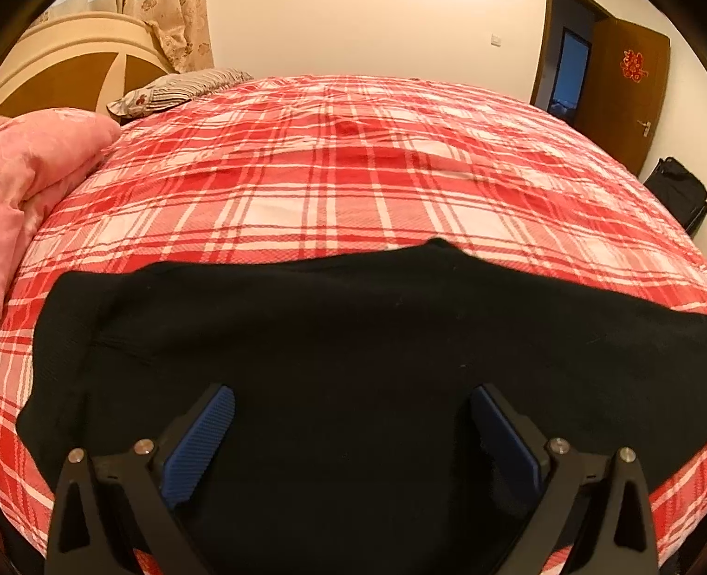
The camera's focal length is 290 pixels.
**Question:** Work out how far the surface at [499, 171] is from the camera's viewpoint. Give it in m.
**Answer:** around 0.307 metres

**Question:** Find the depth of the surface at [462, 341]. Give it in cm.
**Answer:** around 12.2 centimetres

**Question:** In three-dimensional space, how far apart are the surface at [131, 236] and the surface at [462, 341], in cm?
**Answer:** around 26.3 centimetres

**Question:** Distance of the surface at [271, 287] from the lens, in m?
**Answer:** around 0.132 metres

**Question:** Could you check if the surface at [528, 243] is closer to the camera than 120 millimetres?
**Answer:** nope

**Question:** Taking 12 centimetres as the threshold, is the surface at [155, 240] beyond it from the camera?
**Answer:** yep

